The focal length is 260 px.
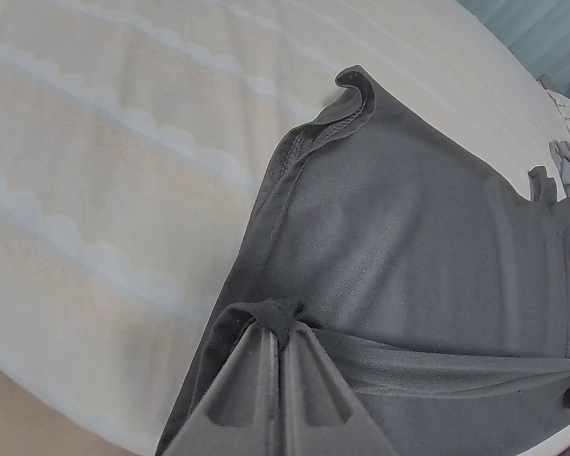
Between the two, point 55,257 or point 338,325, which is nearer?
point 55,257

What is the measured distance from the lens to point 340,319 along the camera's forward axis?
0.143m

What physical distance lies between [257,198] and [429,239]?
136mm

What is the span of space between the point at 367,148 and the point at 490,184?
17.7 cm

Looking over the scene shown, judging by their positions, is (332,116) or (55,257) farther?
(332,116)

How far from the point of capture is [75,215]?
0.111m

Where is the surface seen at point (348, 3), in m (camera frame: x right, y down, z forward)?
(0.092, -0.309, 0.278)

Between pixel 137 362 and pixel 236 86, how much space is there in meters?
0.180

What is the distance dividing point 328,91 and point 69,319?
0.772 feet

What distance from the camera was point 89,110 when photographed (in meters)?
0.123

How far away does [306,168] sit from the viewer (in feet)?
0.548

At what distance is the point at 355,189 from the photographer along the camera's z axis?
0.175 m

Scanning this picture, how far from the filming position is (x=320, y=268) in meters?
0.151

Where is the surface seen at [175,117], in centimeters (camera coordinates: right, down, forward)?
(-6.9, -6.7, 14.5)

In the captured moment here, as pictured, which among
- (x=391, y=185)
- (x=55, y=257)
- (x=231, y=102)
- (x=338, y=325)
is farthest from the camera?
(x=391, y=185)

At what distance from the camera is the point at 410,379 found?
14.6 cm

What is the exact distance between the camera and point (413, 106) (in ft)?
0.796

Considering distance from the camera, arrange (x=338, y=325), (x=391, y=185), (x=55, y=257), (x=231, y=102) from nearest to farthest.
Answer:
(x=55, y=257), (x=338, y=325), (x=231, y=102), (x=391, y=185)

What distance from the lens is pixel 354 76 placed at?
164 mm

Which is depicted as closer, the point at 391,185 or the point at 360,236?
the point at 360,236

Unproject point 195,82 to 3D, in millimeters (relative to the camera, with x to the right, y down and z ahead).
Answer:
(-62, -99, 156)

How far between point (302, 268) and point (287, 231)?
23mm

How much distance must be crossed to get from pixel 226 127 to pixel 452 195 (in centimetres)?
20.5
